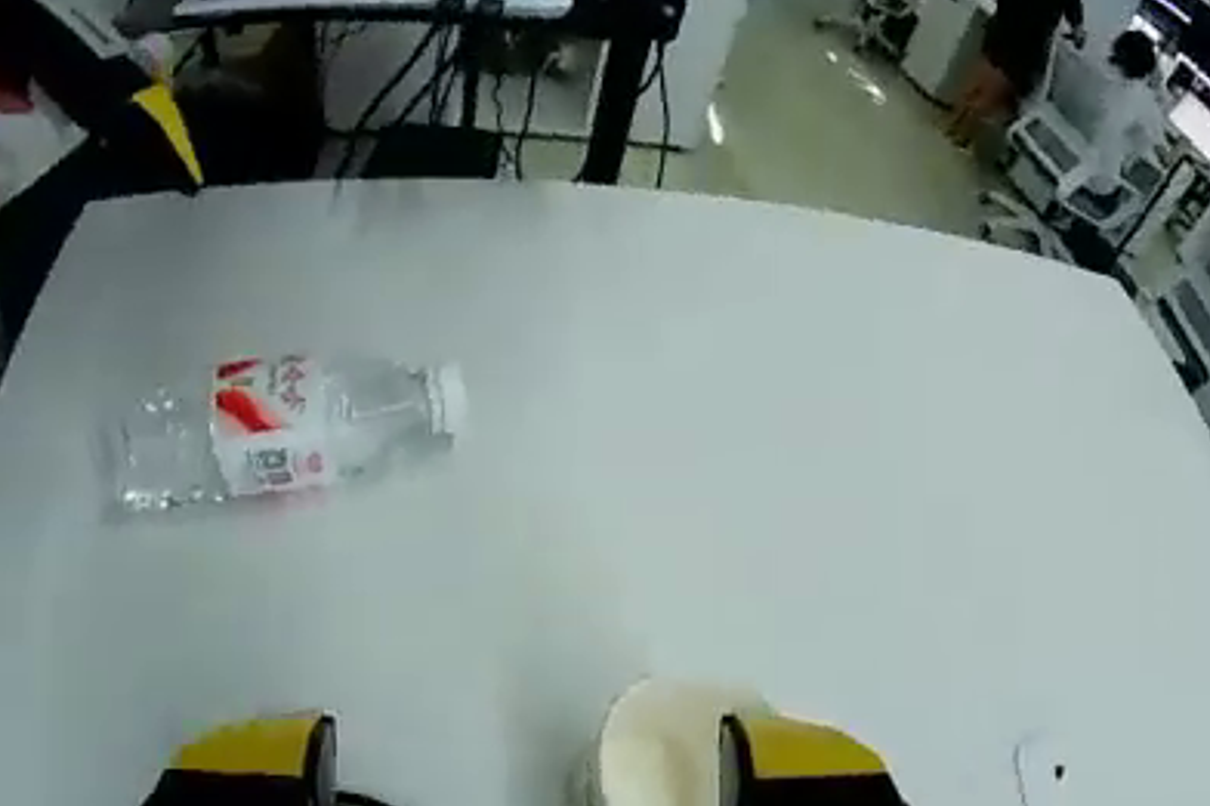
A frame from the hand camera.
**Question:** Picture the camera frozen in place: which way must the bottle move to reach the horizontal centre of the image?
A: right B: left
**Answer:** A

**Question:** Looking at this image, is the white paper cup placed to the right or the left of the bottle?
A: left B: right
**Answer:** B

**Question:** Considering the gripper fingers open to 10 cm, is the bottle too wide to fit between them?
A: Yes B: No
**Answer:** B

